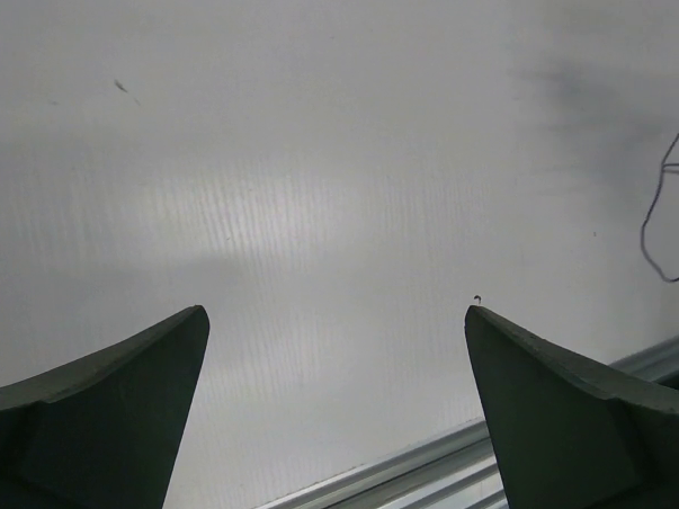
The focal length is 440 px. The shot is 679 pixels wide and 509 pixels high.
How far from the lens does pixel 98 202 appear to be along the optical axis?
0.236 m

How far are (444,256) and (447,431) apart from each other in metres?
0.147

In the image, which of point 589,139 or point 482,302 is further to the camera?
point 589,139

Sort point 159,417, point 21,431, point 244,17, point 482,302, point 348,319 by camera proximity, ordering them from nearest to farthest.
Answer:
point 21,431, point 159,417, point 244,17, point 348,319, point 482,302

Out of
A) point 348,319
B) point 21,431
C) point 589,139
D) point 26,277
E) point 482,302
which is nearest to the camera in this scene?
point 21,431

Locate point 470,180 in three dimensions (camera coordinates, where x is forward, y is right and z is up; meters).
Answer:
(0.351, 0.103, 0.058)

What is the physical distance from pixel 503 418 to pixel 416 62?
27.4 centimetres

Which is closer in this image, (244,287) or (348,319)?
(244,287)

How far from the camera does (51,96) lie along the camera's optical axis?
22.4 centimetres

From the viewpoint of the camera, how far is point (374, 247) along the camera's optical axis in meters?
0.315

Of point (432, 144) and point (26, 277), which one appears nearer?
point (26, 277)

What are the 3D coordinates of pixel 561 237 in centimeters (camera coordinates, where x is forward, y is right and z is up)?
(40.4, 20.4, 1.6)

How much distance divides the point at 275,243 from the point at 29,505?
0.220m

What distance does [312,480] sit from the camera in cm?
30.7

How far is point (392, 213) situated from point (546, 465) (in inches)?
9.45

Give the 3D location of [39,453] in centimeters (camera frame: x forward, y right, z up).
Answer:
(6.7, -4.7, -3.1)

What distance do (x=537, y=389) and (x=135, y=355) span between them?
0.090 metres

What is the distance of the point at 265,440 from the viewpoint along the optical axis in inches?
11.37

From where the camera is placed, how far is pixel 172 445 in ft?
0.389

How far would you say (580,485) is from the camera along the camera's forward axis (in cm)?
7.8

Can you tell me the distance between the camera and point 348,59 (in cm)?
29.7

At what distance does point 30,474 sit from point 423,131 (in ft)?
1.015

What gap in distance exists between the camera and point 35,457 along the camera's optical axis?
0.066 metres
